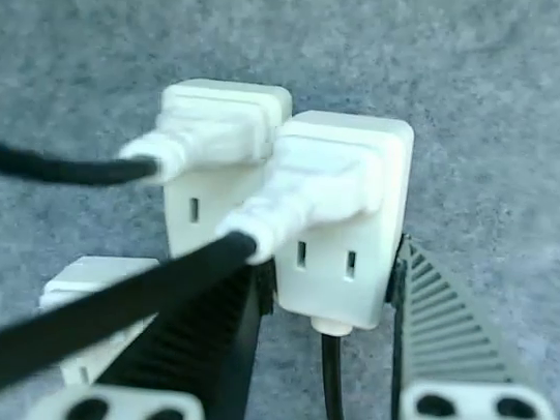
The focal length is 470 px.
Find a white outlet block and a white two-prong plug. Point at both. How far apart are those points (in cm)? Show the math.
White outlet block: at (199, 198), depth ≈ 10.9 cm
White two-prong plug: at (353, 177), depth ≈ 9.2 cm
Offset across the image ≈ 3.5 cm
Depth offset = 10.9 - 9.2 = 1.7 cm
Straight-line distance = √(offset across the image² + depth offset²) = √(3.5² + 1.7²) = 3.9 cm
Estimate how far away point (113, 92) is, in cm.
12.7
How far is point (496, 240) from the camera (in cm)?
12.6
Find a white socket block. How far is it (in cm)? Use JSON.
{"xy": [332, 270], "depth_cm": 11.1}
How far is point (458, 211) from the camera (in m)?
0.125
